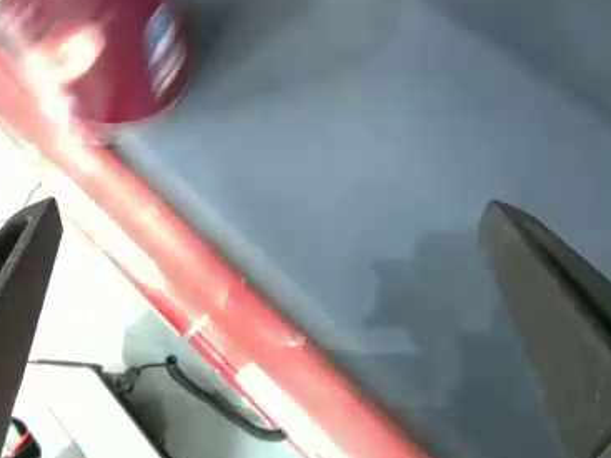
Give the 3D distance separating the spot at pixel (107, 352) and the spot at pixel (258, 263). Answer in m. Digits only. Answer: 0.967
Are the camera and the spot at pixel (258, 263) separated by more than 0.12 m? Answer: yes
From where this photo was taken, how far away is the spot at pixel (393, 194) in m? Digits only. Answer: 0.215
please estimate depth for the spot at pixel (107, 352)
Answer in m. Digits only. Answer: 1.058
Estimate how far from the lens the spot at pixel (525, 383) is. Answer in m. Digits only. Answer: 0.193
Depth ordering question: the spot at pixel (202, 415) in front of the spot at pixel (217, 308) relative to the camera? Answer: no
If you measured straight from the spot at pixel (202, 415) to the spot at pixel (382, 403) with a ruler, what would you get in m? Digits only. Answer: 0.927
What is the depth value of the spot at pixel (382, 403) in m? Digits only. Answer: 0.189
